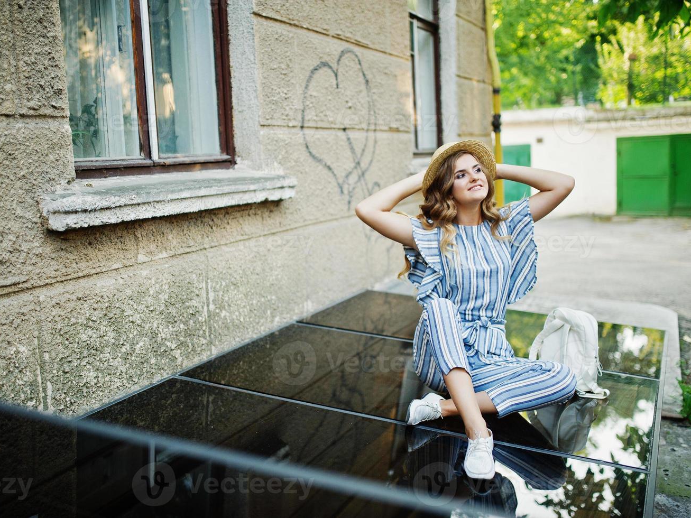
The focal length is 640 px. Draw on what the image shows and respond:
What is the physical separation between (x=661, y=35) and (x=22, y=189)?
5.10m

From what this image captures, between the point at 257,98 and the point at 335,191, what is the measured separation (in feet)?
3.46

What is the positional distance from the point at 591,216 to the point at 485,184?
14.5 m

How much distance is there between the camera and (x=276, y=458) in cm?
223

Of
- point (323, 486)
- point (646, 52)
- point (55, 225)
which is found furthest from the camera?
point (646, 52)

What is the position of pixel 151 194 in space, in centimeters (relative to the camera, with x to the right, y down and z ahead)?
(-85, -28, 278)

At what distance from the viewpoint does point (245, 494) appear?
1949 mm

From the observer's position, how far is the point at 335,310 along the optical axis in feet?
14.3

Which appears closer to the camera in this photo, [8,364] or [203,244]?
[8,364]

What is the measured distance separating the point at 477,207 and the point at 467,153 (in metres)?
0.25

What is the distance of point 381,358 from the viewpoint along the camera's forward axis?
339cm

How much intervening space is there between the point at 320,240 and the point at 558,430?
221cm

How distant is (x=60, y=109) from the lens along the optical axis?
2480 millimetres

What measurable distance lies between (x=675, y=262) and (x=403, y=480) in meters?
8.42

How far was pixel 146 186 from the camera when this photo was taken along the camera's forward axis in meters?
2.90

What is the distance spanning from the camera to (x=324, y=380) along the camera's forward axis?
121 inches

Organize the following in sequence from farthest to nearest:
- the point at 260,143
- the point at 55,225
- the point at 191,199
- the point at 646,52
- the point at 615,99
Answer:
the point at 615,99 > the point at 646,52 > the point at 260,143 > the point at 191,199 > the point at 55,225

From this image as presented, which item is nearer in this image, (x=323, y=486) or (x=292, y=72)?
(x=323, y=486)

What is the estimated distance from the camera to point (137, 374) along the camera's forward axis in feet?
9.46

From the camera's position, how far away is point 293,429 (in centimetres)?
249

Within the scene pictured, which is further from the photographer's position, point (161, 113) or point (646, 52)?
point (646, 52)

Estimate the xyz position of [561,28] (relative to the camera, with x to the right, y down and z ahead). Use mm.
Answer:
(5219, -5587, 15562)

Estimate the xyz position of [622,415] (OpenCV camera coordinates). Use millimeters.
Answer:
(1170, 660, 2721)
